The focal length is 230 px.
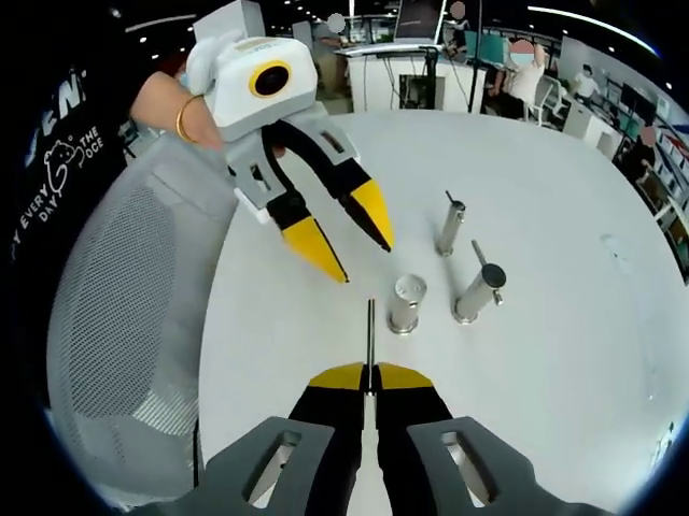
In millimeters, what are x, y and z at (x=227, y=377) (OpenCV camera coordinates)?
(-120, 107, 164)

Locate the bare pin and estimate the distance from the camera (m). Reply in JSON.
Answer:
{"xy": [406, 304], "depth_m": 0.132}

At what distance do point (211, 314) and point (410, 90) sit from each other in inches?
102.51

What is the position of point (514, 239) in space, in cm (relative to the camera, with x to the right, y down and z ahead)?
(18.3, -2.7, 22.2)

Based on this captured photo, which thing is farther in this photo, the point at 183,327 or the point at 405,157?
the point at 405,157

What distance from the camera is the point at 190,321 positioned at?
229mm

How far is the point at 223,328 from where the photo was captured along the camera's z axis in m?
0.192

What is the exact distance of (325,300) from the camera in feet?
0.665

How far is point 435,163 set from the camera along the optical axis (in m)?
0.310

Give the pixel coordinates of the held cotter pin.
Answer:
[369,328]

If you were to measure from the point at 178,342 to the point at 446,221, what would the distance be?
33.3 cm

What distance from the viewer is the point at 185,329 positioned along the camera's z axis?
0.724 ft

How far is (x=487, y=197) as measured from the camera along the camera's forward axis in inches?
10.36

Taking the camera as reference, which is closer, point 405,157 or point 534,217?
point 534,217

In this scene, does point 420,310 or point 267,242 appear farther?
point 267,242

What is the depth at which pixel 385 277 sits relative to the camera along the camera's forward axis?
0.691 feet

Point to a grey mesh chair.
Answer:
[118,321]

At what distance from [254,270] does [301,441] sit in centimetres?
20.9

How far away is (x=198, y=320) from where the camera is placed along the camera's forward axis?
244 mm

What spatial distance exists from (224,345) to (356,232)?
0.181 m
